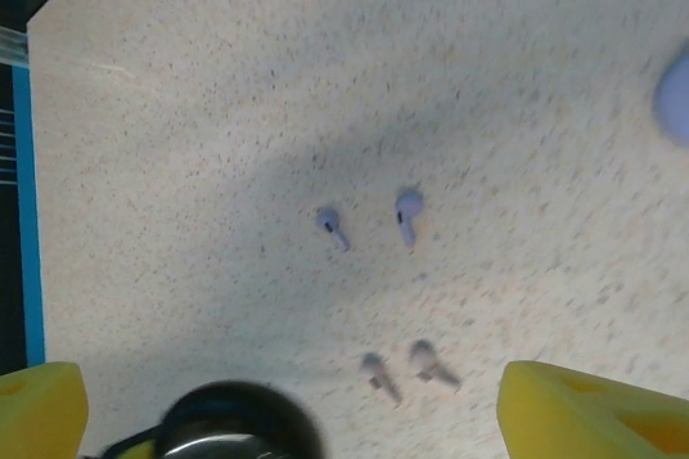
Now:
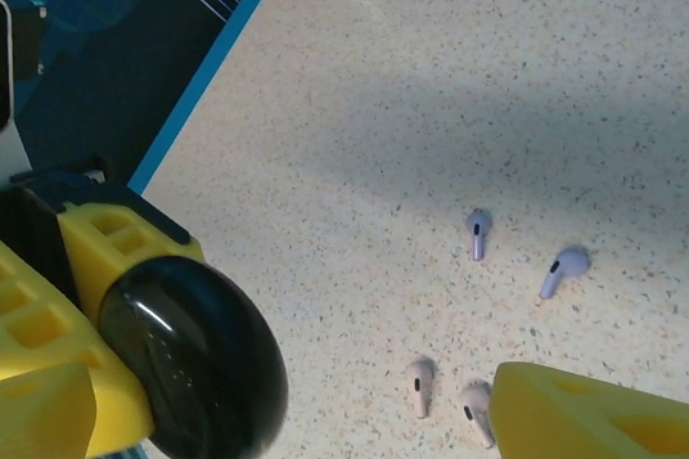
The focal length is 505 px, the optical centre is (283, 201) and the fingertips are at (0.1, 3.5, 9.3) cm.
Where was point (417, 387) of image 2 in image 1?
[376, 384]
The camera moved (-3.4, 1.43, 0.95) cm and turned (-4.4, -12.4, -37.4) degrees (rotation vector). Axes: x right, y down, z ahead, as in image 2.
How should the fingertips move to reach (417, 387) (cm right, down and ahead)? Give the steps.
Same point in image 1: (376, 384)
Lens distortion: small
Corrected for the turn = (376, 384) rotated by (4.4, 12.4, 37.4) degrees = (360, 403)
Disparity in x = 360 − 417 = -57 px
Pixels from centre = 360 − 283 = 77 px
Depth = (focal length × move right − pixels from centre × move ahead) / disparity = (505 × (-3.4) − 77 × 0.95) / (-57) = (-1717 − 73.15) / (-57) = -1790.15 / (-57) = 31.4 cm
Right of the camera = (x − centre x) × depth / focal length = (417 − 283) × 31.4 / 505 = 8.3 cm
Down from the camera = (y − centre y) × depth / focal length = (387 − 201) × 31.4 / 505 = 11.6 cm
Offset = (right, down, depth) − fingertips = (8.3, 11.6, 31.4) − (0.1, 3.5, 9.3) = (8.2, 8.1, 22.1) cm
Is that point where the fingertips would close? no
